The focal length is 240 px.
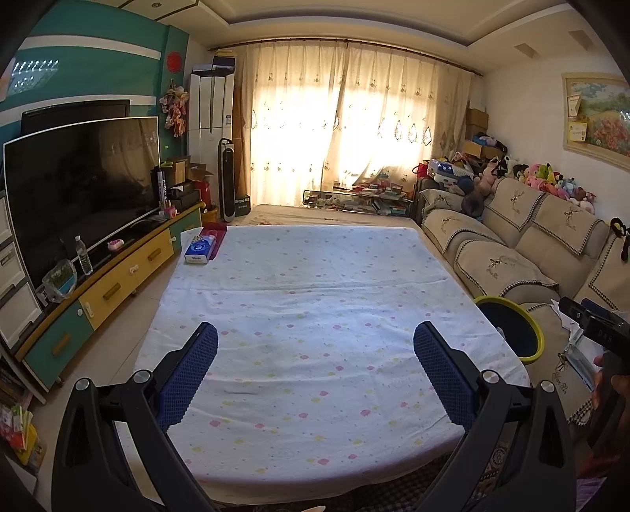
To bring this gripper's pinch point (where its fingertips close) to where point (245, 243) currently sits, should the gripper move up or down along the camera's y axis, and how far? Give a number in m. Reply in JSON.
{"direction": "up", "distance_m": 0.073}

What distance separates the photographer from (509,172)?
170.8 cm

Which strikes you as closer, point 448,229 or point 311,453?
point 311,453

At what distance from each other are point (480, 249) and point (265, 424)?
5.231 ft

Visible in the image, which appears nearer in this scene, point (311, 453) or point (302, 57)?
point (311, 453)

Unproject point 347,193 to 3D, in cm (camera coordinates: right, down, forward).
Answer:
(40.2, -76.7, 274.4)

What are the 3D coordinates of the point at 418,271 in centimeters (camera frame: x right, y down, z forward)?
(24.0, 2.6, 51.8)

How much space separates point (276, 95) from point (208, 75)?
87.6 centimetres

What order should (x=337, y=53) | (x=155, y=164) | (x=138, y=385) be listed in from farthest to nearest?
(x=337, y=53) > (x=155, y=164) > (x=138, y=385)

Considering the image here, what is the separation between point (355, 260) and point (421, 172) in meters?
2.56

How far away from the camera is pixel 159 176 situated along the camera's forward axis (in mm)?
1687

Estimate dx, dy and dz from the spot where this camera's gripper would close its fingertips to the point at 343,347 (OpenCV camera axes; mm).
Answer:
(43, 88, 191)

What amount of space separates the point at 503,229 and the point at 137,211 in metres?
3.08

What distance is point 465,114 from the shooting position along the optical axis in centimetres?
221.8

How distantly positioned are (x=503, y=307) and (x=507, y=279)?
2.389ft

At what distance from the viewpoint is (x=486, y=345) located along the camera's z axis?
31.5 centimetres

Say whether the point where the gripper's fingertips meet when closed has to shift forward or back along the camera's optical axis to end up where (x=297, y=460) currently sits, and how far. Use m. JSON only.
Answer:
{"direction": "forward", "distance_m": 0.048}

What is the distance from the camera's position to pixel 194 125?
2093mm

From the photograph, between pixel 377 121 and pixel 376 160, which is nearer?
pixel 377 121

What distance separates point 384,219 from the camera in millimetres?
2490

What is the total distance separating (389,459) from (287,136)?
305.9 cm

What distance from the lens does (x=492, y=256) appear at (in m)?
1.19

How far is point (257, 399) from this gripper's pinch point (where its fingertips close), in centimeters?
17.9

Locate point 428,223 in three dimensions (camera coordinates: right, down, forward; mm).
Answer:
(1086, -343, 2075)

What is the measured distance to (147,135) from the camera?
4.837ft

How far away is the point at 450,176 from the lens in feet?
6.98

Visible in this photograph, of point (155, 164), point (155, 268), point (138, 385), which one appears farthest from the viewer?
point (155, 164)
